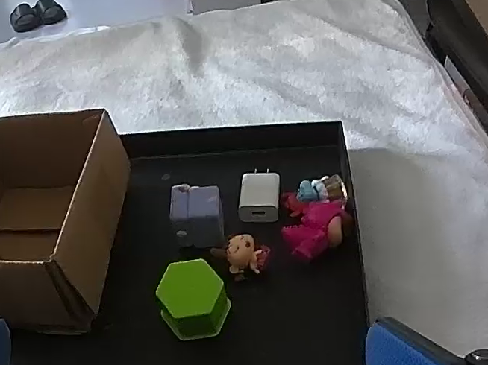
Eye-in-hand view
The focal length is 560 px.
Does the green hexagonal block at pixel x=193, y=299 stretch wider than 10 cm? no
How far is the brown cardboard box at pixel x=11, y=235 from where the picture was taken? around 52.8 cm
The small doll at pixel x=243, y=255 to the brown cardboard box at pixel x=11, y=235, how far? around 23.5 cm
